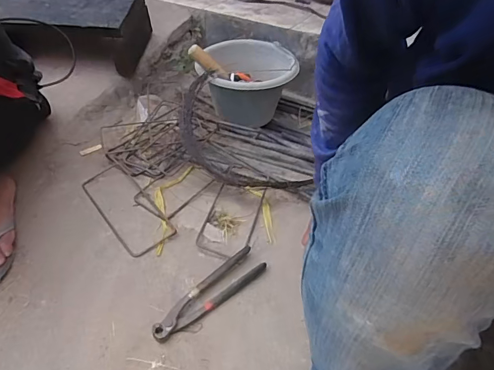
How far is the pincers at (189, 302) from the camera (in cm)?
67.6
